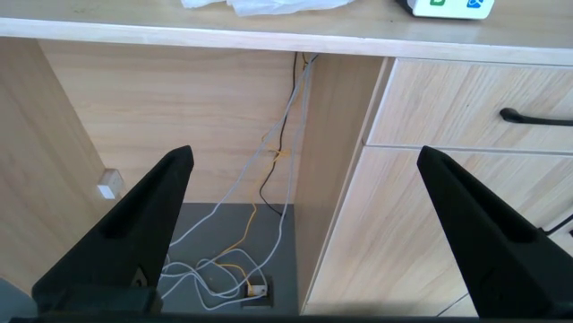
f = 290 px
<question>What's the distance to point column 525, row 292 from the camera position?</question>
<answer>about 7.5 cm</answer>
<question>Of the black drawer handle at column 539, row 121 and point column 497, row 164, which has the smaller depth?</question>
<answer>the black drawer handle at column 539, row 121</answer>
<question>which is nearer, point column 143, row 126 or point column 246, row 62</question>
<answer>point column 246, row 62</answer>
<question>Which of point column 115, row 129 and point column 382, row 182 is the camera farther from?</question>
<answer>point column 115, row 129</answer>
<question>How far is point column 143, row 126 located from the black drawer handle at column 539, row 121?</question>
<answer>about 105.6 cm</answer>
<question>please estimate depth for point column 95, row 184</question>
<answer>about 108.8 cm</answer>
